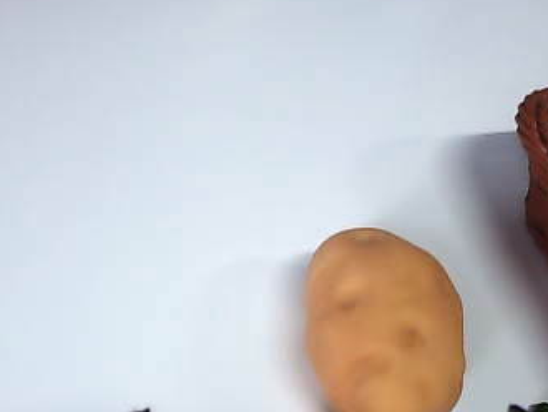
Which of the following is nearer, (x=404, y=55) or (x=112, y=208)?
(x=112, y=208)

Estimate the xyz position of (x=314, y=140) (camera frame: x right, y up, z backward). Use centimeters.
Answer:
(2.2, 3.5, -41.1)

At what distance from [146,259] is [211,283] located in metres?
0.030

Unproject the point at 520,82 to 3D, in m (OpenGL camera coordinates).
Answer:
(0.162, 0.081, -0.496)

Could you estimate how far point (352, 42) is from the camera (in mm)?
471

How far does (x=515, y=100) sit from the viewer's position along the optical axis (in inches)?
18.94

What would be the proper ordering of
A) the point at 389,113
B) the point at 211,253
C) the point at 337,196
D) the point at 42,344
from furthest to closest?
1. the point at 389,113
2. the point at 337,196
3. the point at 211,253
4. the point at 42,344

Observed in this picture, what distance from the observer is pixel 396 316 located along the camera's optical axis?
276 millimetres

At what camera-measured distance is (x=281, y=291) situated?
0.347 meters

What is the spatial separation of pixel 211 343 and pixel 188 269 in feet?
0.123

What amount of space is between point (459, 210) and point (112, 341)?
0.658ft

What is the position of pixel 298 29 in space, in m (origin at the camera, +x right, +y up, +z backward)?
(0.015, 0.105, -0.464)

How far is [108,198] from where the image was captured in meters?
0.353

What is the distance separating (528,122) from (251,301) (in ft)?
0.519

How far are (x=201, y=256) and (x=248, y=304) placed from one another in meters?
0.031

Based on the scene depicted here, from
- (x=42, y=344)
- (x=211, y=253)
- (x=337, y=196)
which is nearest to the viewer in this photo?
(x=42, y=344)

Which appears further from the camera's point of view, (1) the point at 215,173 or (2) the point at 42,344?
(1) the point at 215,173

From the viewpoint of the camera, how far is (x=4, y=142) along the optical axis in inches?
14.06

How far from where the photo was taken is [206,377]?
31.1 centimetres

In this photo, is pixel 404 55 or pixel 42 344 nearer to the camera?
pixel 42 344

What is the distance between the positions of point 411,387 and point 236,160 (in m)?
0.164

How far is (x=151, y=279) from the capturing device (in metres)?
0.333

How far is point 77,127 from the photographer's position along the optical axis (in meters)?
0.374
